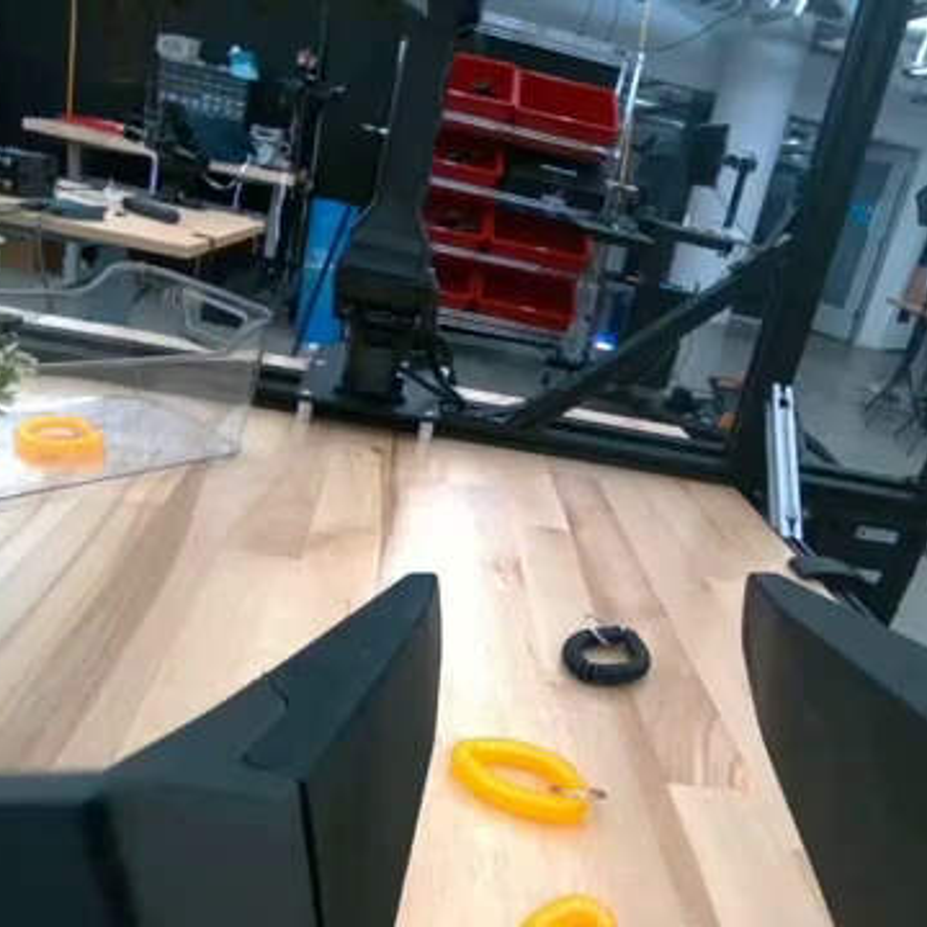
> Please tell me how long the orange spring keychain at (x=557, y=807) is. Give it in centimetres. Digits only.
6.3
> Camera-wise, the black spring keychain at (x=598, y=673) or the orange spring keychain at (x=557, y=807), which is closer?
orange spring keychain
